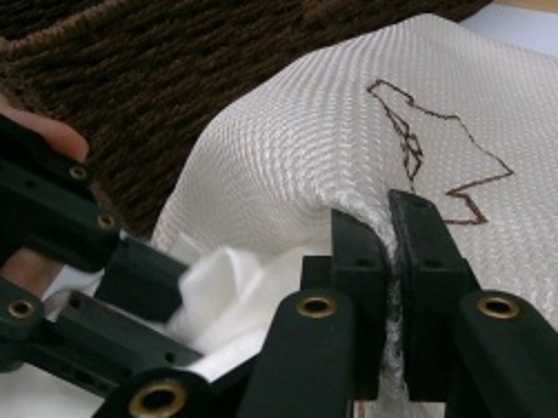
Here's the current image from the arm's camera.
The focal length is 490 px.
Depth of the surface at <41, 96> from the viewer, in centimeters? About 22.9 cm from the camera.
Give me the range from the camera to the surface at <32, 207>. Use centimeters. Maybe 15.3 cm.
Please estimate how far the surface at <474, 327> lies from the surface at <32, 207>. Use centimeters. About 13.5 cm.
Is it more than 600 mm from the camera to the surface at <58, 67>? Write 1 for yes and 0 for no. 0
